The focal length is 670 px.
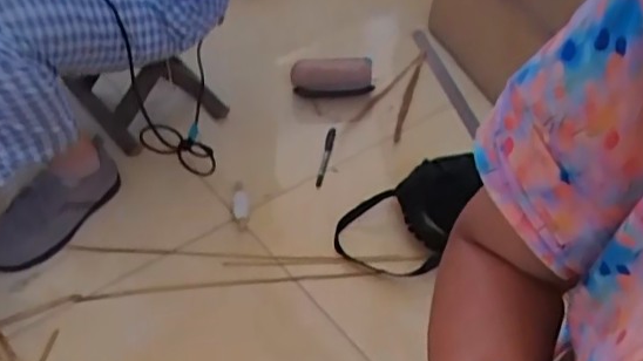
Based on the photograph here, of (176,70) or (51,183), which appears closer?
(51,183)

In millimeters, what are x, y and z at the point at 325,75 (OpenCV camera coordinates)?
(8, -202, 1288)

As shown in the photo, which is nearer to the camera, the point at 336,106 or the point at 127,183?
the point at 127,183

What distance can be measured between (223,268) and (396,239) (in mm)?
262

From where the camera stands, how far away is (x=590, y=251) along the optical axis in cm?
32.3

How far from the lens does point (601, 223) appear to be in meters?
0.307

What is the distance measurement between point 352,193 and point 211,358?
427 mm

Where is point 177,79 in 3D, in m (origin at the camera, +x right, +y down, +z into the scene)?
(-0.249, -0.176, 1.158)

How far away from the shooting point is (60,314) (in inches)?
35.86

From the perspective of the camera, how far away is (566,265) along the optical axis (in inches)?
13.07

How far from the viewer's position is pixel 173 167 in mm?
1053

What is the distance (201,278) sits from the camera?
0.967m

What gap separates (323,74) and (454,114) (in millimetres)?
274

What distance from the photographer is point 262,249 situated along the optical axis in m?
1.031

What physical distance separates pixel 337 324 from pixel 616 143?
716 mm

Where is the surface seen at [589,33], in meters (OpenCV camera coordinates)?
(0.113, -0.062, 0.280)

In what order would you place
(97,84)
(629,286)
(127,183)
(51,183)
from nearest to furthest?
(629,286)
(51,183)
(127,183)
(97,84)

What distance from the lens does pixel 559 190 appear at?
30.3 centimetres

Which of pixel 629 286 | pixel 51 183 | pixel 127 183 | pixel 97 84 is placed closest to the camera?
pixel 629 286

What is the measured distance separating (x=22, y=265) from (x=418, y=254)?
1.882ft

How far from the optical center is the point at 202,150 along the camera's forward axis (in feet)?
3.444

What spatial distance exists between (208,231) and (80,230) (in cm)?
19.2

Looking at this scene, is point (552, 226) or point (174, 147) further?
point (174, 147)
